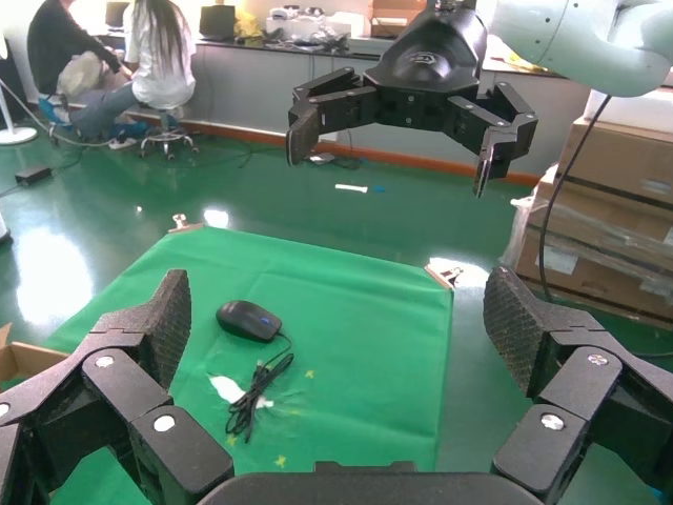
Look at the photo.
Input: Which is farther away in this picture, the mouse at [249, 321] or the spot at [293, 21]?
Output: the spot at [293, 21]
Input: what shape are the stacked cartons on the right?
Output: rectangular, boxy
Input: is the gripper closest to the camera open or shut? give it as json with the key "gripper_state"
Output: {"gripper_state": "open"}
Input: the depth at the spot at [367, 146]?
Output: 3.13m
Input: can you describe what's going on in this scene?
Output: a gripper's open jaws frame a green cloth with a black wired mouse lying on it, and another robot arm with a black gripper hangs down from above. behind that there's a shiny green floor, some stacked cardboard boxes on the right, and two people sitting near a long cluttered counter.
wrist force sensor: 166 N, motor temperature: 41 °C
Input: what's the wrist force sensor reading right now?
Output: 166 N
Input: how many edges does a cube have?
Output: a cube has 12 edges.
